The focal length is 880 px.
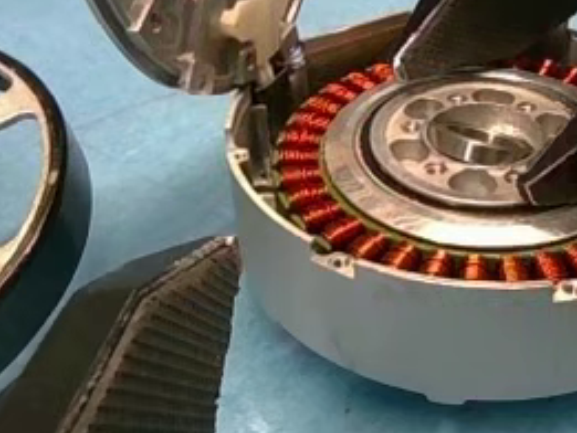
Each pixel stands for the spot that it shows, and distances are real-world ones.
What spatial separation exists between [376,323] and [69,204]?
6.2 centimetres

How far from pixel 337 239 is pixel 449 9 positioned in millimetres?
54

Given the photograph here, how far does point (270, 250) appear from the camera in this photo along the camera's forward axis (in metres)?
0.144

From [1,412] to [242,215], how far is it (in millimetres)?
81

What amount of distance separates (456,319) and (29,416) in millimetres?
67

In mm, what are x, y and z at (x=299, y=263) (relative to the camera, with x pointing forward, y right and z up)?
(137, 2, -7)

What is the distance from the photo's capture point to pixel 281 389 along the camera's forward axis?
15.4cm

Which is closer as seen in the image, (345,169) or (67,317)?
(67,317)

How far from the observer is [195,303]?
0.316 feet

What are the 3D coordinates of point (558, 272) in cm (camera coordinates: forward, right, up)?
(13.0, 4.1, -0.9)

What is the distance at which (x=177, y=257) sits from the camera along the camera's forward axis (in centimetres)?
9.8

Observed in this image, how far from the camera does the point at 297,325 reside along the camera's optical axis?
0.478ft

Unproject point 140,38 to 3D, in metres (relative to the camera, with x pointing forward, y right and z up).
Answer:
(0.133, -0.022, 0.027)

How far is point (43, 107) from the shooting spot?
0.556 feet

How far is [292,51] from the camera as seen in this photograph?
17.8 cm

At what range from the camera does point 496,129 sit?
15.9 centimetres

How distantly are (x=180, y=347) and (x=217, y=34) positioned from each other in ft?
0.262

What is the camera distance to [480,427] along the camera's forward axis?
14.3 centimetres

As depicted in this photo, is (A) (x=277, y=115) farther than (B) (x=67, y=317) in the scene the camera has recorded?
Yes
